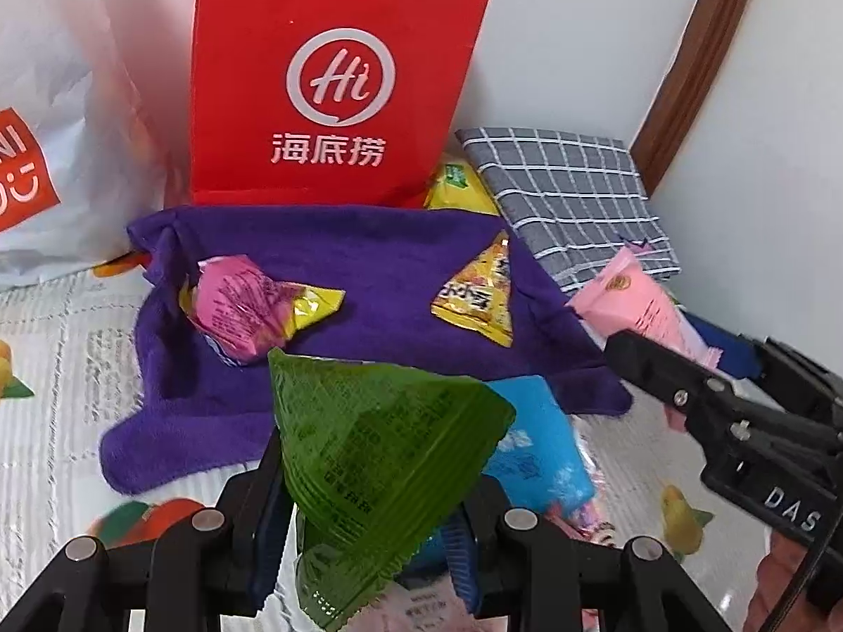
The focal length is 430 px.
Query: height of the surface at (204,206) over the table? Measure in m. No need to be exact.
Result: 0.04m
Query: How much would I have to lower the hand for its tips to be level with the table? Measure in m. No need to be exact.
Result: 0.12m
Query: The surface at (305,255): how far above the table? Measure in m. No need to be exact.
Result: 0.00m
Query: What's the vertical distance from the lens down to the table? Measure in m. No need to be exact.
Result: 0.24m
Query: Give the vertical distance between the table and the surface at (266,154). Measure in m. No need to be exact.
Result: 0.08m
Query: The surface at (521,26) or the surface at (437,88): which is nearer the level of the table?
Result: the surface at (437,88)
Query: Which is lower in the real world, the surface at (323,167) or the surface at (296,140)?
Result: the surface at (323,167)
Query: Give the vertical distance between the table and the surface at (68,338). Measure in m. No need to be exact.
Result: 0.00m
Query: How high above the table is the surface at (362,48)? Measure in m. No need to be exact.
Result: 0.18m
